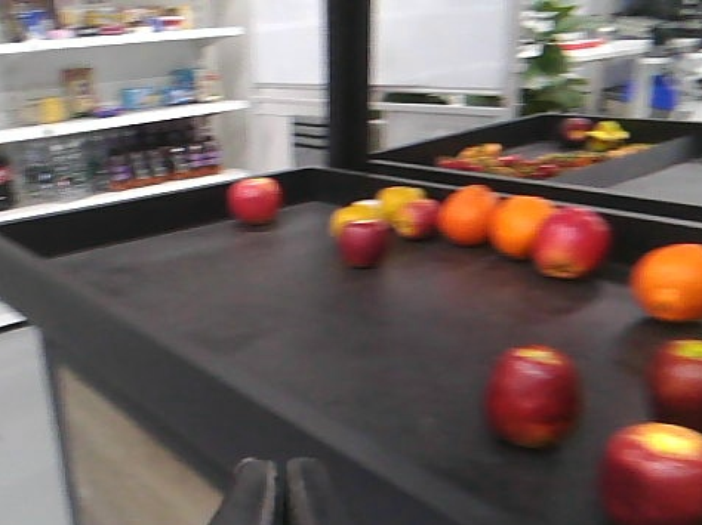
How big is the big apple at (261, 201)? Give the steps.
Actual size ≈ 10.4 cm
Edge pixels: (227, 201), (282, 201)
Apparent size = 282 − 227 = 55 px
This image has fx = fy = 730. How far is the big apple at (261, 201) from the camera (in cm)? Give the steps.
Distance = focal length × actual size ÷ apparent size = 730 × 10.4 ÷ 55 = 138.0 cm
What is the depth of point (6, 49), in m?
2.67
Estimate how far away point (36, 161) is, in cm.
300.6
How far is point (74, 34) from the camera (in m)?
2.83
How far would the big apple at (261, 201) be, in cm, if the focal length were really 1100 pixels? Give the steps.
Distance = focal length × actual size ÷ apparent size = 1100 × 10.4 ÷ 55 = 208.0 cm
